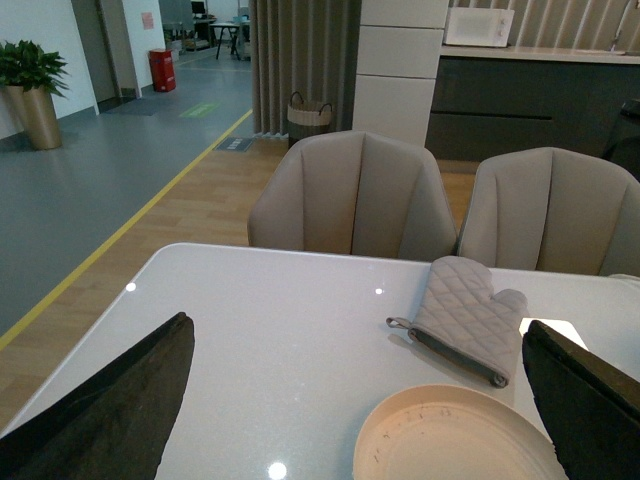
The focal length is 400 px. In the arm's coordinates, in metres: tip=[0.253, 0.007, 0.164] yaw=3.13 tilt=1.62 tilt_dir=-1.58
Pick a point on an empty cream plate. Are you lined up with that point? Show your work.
Empty cream plate: at (450, 440)
Where the gripper would land, going straight down: below the picture
Offset right in the picture: about 0.146 m
Offset up in the picture: about 0.208 m
Picture right, in the arm's axes = (cos(yaw), sin(yaw)) = (cos(3.13), sin(3.13)) = (-1.000, 0.012)
Picture up, in the arm's axes = (-sin(yaw), cos(yaw)) = (-0.012, -1.000)
Move = offset right * picture right + offset up * picture up = 0.146 * (-1.000, 0.012) + 0.208 * (-0.012, -1.000) = (-0.148, -0.206) m
Goal = tip + move = (0.253, 0.007) + (-0.148, -0.206) = (0.105, -0.199) m
Distance to move = sqrt((-0.148)^2 + (-0.206)^2) = 0.254 m
Lined up (within 0.02 m)? 0.254 >= 0.02, so no
